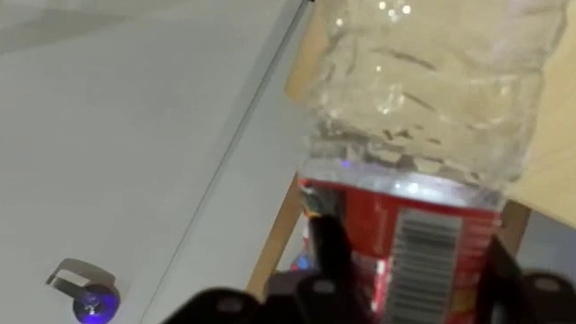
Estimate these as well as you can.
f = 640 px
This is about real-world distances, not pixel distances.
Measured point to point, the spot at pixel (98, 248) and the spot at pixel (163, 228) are 5.8 in apart.
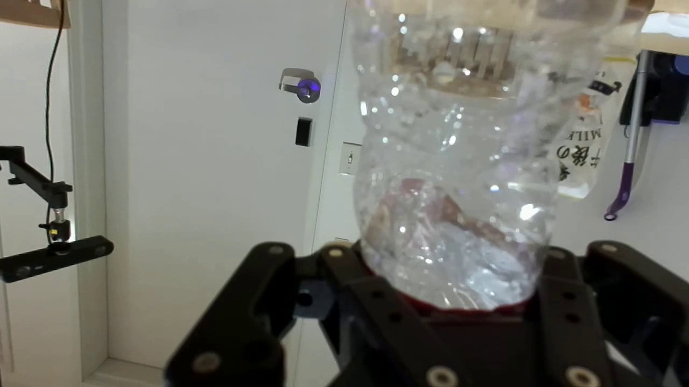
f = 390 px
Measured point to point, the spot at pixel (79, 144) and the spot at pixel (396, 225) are 70.5 in apart.
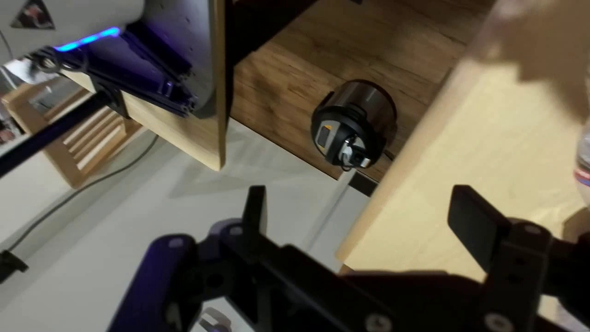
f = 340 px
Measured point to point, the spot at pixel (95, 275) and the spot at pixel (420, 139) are 59.4 in apart.
